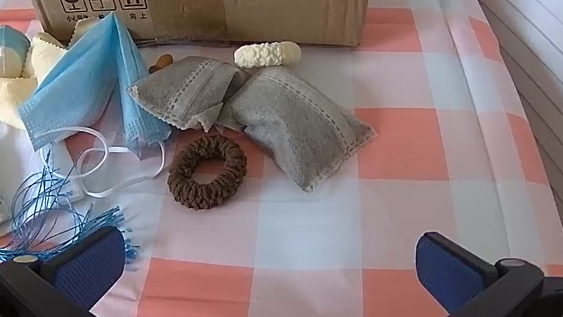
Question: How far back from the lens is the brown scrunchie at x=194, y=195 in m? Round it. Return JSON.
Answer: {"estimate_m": 0.24}

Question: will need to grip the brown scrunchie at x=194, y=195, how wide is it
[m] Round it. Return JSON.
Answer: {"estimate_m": 0.05}

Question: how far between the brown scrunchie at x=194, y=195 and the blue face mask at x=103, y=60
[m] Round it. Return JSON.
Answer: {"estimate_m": 0.10}

